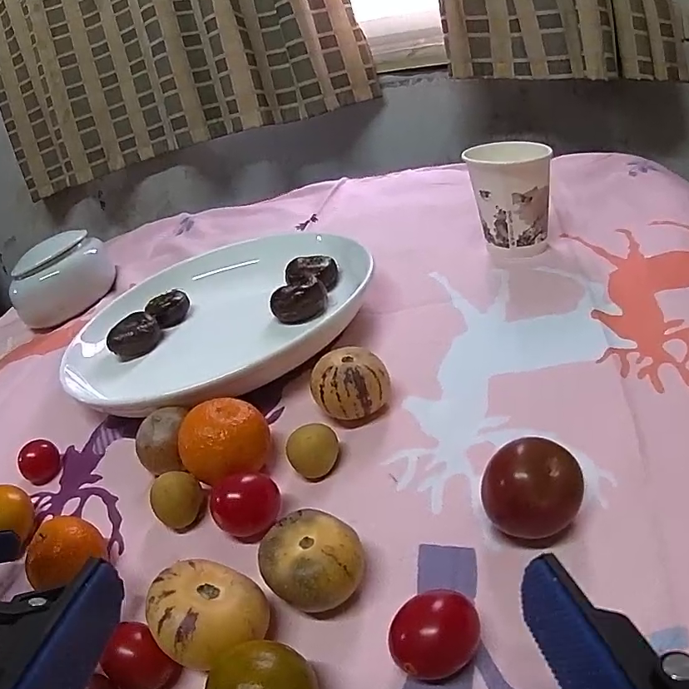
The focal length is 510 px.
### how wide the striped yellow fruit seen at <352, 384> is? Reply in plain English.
It's about 4.1 cm across.

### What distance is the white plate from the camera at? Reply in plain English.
36.8 cm or so.

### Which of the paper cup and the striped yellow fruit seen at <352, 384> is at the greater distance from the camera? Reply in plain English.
The paper cup, it's more distant.

